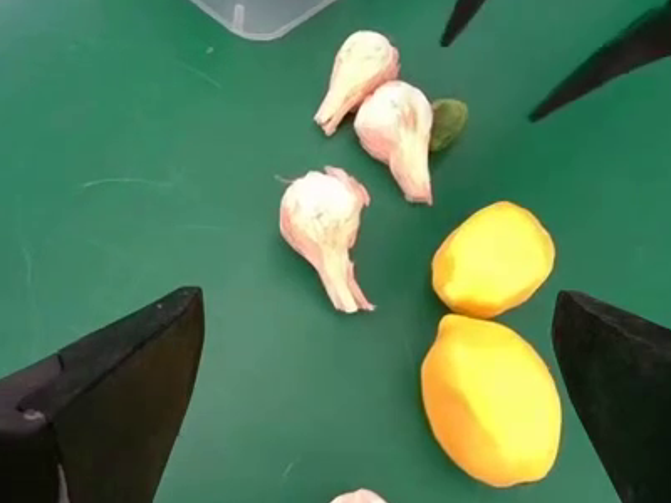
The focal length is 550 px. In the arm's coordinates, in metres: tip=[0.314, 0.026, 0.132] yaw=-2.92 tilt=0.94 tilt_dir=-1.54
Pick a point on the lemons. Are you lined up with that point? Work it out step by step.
Lemons: at (492, 332)
Spot straight below the gripper: (252, 442)
Offset right in the image ~ 0.096 m
Offset up in the image ~ 0.042 m
Image right, in the arm's axes = (cos(yaw), sin(yaw)) = (cos(-2.92), sin(-2.92)) = (-0.976, -0.220)
Image up, in the arm's axes = (-sin(yaw), cos(yaw)) = (0.220, -0.976)
Move = offset right * image right + offset up * image up = 0.096 * (-0.976, -0.220) + 0.042 * (0.220, -0.976) = (-0.084, -0.062) m
New position = tip + move = (0.314, 0.026) + (-0.084, -0.062) = (0.230, -0.036) m
Distance to move = sqrt((-0.084)**2 + (-0.062)**2) = 0.104 m
Lined up (within 0.02 m)? 0.104 >= 0.02, so no
